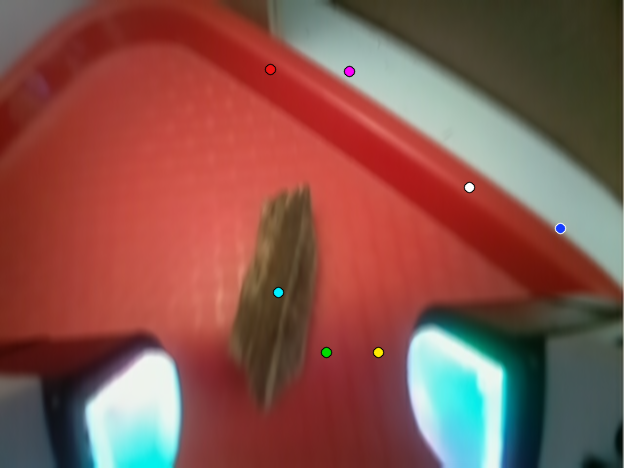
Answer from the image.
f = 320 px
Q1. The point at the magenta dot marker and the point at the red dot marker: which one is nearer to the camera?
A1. I'd say the point at the red dot marker.

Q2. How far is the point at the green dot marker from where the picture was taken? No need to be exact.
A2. The camera is 109 mm from the point at the green dot marker.

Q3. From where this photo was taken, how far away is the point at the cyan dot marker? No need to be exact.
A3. Somewhere near 102 mm.

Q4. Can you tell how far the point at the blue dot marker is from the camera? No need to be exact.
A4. 126 mm or so.

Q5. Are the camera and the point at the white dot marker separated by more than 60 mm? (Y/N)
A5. Y

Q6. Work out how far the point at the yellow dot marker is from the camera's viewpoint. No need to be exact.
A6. 109 mm.

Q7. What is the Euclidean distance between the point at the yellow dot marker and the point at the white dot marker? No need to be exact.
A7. About 63 mm, straight-line.

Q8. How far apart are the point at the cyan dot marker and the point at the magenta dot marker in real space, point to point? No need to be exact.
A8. 103 mm

